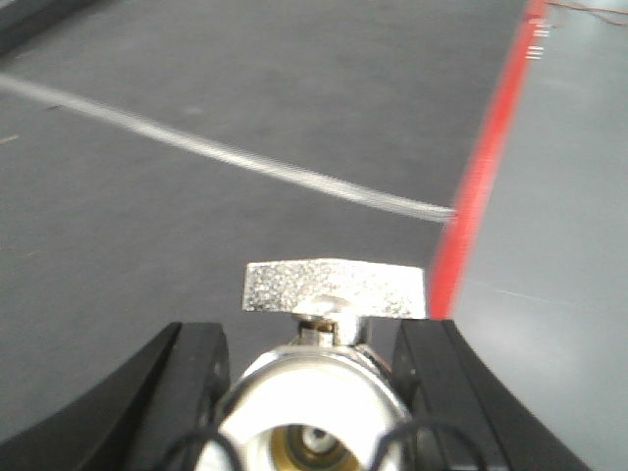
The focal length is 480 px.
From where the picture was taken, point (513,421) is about 8 centimeters away.
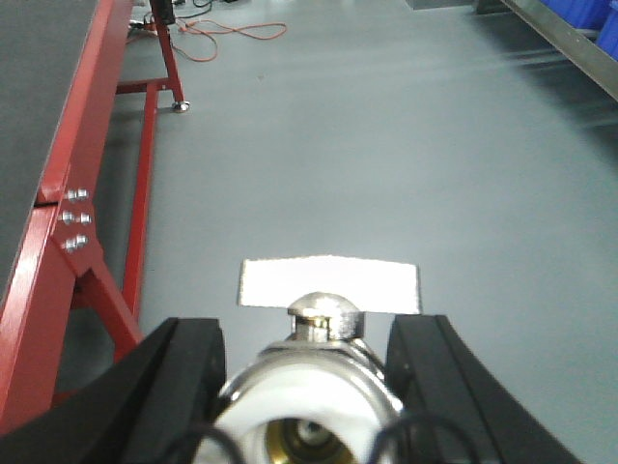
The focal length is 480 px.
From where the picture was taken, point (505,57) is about 237 centimeters away.
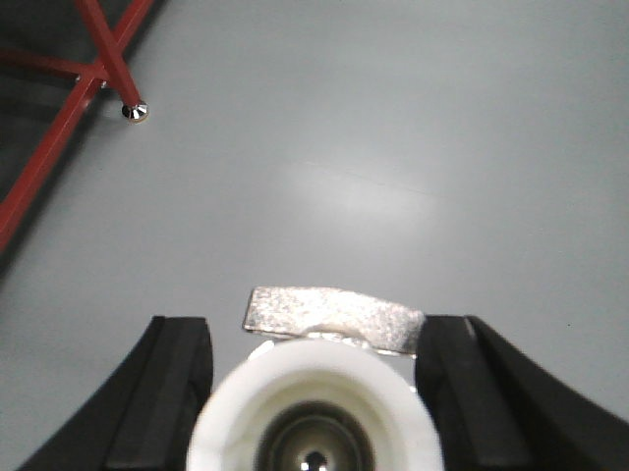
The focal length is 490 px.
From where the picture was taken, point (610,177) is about 140 centimeters away.
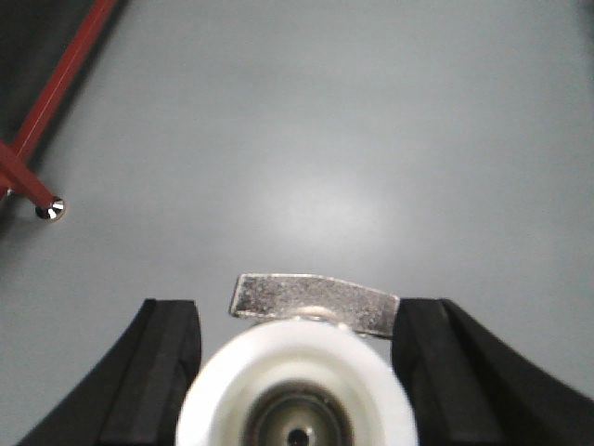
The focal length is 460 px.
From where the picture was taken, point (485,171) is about 137 centimeters away.
